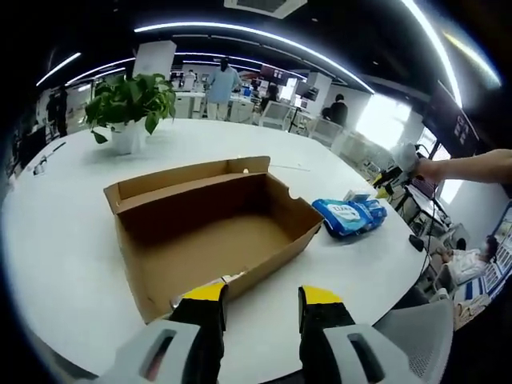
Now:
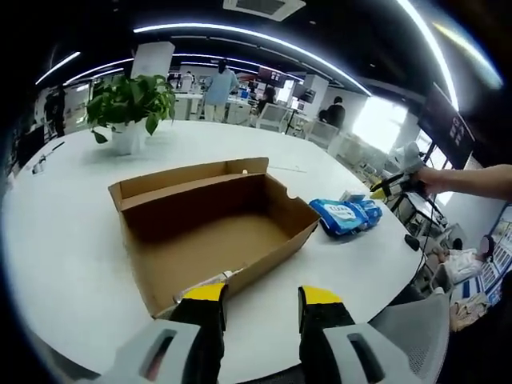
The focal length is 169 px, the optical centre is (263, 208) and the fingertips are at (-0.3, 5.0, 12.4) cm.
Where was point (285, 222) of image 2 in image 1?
[287, 223]
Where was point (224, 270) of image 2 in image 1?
[223, 274]
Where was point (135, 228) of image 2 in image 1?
[132, 231]
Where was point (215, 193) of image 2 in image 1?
[215, 193]
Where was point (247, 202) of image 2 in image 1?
[248, 202]
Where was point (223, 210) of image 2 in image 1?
[224, 210]
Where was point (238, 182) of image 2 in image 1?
[238, 182]
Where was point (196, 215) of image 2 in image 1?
[196, 216]
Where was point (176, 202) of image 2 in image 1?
[175, 202]
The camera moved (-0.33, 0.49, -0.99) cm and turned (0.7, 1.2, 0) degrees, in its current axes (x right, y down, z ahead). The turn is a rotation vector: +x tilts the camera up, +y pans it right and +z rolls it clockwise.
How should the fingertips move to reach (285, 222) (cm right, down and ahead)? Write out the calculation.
Same point in image 1: (287, 223)
Lens distortion: small
With the camera's turn undone = (287, 223) rotated by (-0.7, -1.2, 0) degrees = (283, 225)
Disparity in y = 225 − 222 = 3 px, too small to triangulate
Estimated depth ≈ 35.1 cm
Right of the camera = (x − centre x) × depth / focal length = (285 − 263) × 35.1 / 169 = 4.6 cm
Down from the camera = (y − centre y) × depth / focal length = (222 − 208) × 35.1 / 169 = 2.9 cm
From the fingertips = (right, down, depth) − fingertips = (4.6, 2.9, 35.1) − (-0.3, 5.0, 12.4) = (4.9, -2.1, 22.7) cm
Is that point where the fingertips would close? no
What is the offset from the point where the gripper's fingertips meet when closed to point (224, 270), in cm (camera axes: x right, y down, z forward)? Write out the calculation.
Same point in image 1: (223, 274)
Lens distortion: small
With the camera's turn undone = (223, 274) rotated by (-0.7, -1.2, 0) degrees = (219, 277)
Disparity in y = 277 − 270 = 7 px, too small to triangulate
Estimated depth ≈ 25.3 cm
Right of the camera ≈ -6.2 cm
Down from the camera ≈ 9.9 cm
From the fingertips = (right, down, depth) − fingertips = (-6.2, 9.9, 25.3) − (-0.3, 5.0, 12.4) = (-5.9, 4.9, 12.9) cm
Is that point where the fingertips would close? no
